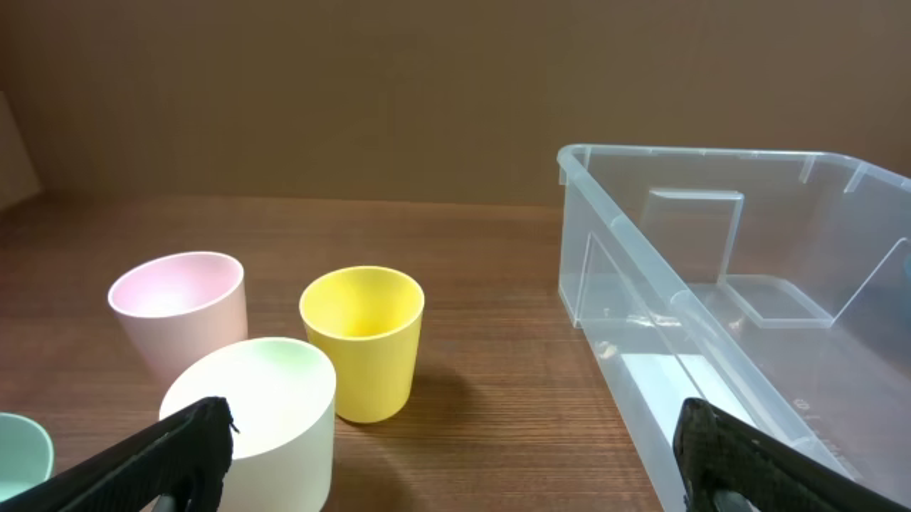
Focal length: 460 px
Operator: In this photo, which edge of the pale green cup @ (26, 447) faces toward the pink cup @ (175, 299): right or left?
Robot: right
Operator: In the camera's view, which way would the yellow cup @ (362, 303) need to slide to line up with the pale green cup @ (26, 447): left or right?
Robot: left
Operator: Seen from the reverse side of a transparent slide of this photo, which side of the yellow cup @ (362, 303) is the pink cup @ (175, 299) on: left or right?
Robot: right
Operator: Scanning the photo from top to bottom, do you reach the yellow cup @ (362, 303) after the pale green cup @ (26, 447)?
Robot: no
